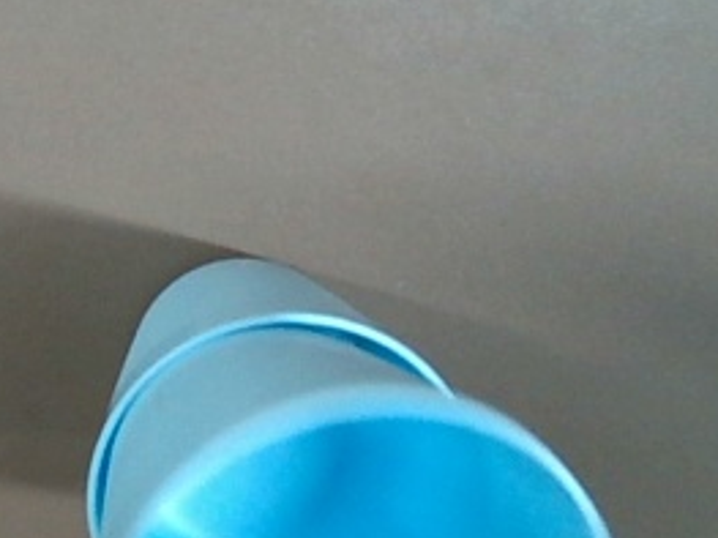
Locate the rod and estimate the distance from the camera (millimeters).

The camera can't see the rod from here.

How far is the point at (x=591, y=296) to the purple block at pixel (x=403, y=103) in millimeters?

I'd need a view that shows the purple block, and this one doesn't.

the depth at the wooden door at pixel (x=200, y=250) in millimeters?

No wooden door in view, so I can't say.

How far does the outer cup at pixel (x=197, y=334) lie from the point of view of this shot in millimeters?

roughly 213 mm

